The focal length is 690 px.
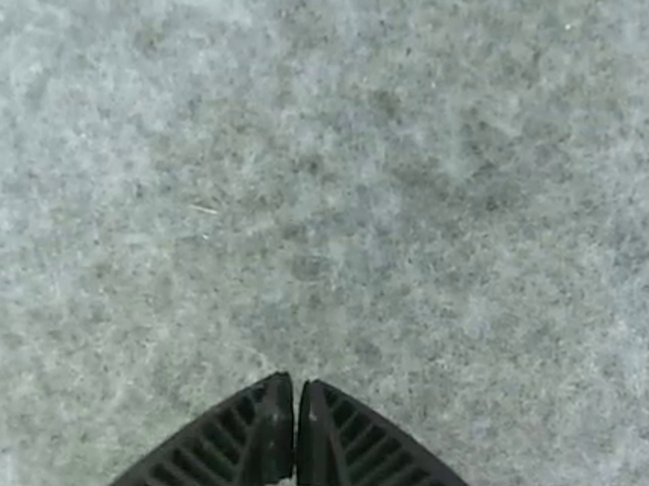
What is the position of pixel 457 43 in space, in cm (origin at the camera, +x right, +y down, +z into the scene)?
(2.7, -4.1, 14.2)

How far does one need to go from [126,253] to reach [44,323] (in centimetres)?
2.2

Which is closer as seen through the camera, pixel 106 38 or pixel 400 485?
pixel 400 485

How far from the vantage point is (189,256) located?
0.461ft

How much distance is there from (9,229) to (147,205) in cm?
2.8

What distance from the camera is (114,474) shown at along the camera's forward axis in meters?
0.140

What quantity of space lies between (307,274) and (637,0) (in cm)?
8.8

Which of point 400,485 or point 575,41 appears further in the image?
point 575,41

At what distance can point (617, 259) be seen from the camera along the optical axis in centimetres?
14.5

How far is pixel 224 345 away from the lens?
0.141 metres

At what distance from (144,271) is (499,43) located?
8.6 cm

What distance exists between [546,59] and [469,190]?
1.21 inches

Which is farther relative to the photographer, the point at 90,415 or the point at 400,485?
the point at 90,415

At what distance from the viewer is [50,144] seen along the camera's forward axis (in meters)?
0.139

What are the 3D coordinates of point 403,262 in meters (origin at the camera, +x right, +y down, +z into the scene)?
(0.016, 0.004, 0.143)

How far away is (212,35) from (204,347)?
63 millimetres

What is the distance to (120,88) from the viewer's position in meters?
0.139

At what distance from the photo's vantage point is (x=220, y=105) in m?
0.140

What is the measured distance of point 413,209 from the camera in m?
0.143

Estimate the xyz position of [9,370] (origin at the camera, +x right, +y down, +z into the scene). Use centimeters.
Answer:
(-6.4, 2.6, 13.9)

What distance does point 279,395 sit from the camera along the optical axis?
0.393 ft
